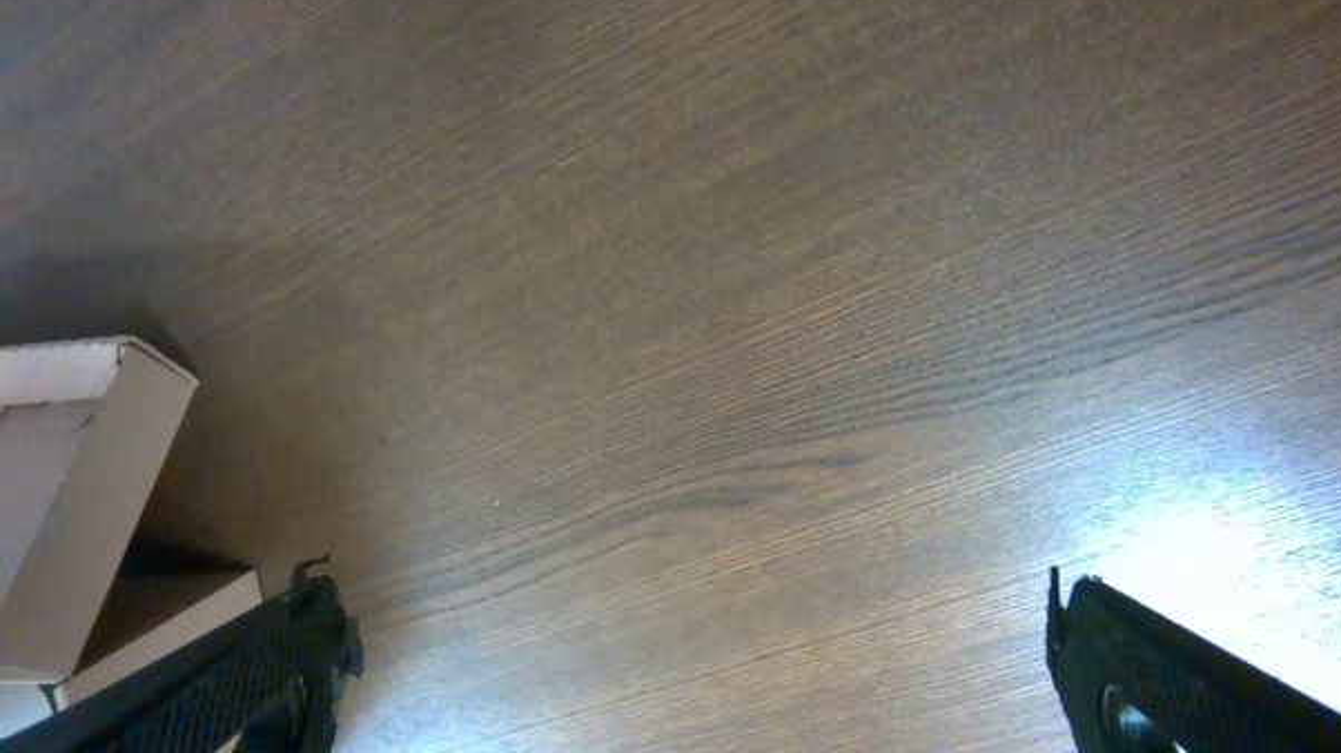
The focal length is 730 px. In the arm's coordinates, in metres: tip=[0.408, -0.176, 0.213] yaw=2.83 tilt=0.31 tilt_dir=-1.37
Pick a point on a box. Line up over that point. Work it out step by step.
Box: pixel (65, 486)
Where the gripper would land: (789, 349)
Offset right in the picture ≈ -0.299 m
Offset up in the picture ≈ -0.057 m
Picture right, in the arm's axes = (cos(yaw), sin(yaw)) = (cos(2.83), sin(2.83)) = (-0.952, 0.307)
Picture up, in the arm's axes = (-sin(yaw), cos(yaw)) = (-0.307, -0.952)
Move = offset right × picture right + offset up × picture up = -0.299 × (-0.952, 0.307) + (-0.057) × (-0.307, -0.952) = (0.302, -0.038) m
New position = tip + move = (0.408, -0.176) + (0.302, -0.038) = (0.710, -0.214) m
Distance to move = √(0.302² + (-0.038)²) = 0.304 m
Already lined up (within 0.02 m)? 0.304 ≥ 0.02, so no
